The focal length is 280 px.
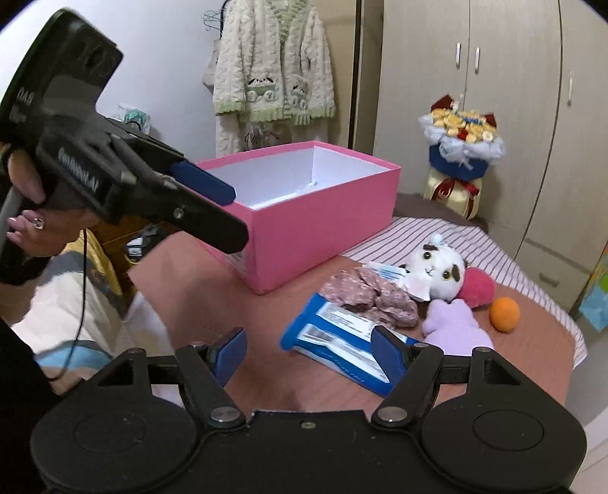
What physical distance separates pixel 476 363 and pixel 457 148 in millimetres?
758

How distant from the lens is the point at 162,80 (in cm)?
113.2

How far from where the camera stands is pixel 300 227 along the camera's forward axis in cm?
31.5

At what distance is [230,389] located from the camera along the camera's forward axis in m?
0.229

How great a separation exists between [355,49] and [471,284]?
854 millimetres

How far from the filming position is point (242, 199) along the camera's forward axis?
479 millimetres

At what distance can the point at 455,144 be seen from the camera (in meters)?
0.640

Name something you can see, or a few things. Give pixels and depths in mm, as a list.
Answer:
- robe (274, 68): 926 mm
- floral cloth (372, 298): 280 mm
- blue wipes pack (342, 342): 249 mm
- orange ball (504, 314): 273 mm
- pink pompom (477, 287): 298 mm
- pink box (304, 228): 320 mm

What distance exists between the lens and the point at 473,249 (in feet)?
1.466

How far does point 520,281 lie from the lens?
38.2 centimetres

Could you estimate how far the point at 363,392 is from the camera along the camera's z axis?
9.08 inches

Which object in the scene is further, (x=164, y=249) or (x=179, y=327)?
(x=164, y=249)

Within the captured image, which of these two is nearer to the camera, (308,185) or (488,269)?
(488,269)

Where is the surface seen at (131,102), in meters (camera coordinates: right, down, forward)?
(-0.930, -0.879, 1.086)

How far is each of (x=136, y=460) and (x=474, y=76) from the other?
3.721 feet

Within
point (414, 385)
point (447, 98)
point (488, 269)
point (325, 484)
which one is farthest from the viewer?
point (447, 98)

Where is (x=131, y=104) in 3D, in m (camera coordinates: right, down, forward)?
(-0.931, -0.873, 1.094)

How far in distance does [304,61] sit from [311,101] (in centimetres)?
19.6
